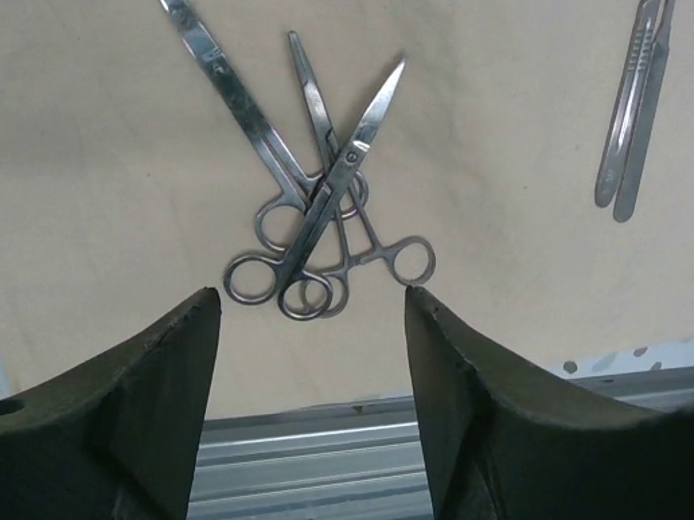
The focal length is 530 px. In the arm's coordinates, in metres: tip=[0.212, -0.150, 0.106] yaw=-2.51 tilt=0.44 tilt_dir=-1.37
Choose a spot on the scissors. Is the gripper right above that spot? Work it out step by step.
Scissors: at (296, 184)
Where the gripper would land: (279, 174)
Error right in the picture ≈ 0.007 m
Error up in the picture ≈ -0.007 m
Picture right, in the arm's axes = (cos(yaw), sin(yaw)) = (cos(-2.51), sin(-2.51)) = (-0.807, -0.590)
Picture up, in the arm's axes = (-sin(yaw), cos(yaw)) = (0.590, -0.807)
Move = error right * picture right + error up * picture up = 0.007 * (-0.807, -0.590) + (-0.007) * (0.590, -0.807) = (-0.010, 0.002) m
New position = tip + move = (0.212, -0.150) + (-0.010, 0.002) = (0.202, -0.148) m
Length of the move = sqrt((-0.010)^2 + 0.002^2) = 0.010 m
Lined up (within 0.02 m)? 0.010 < 0.02, so yes
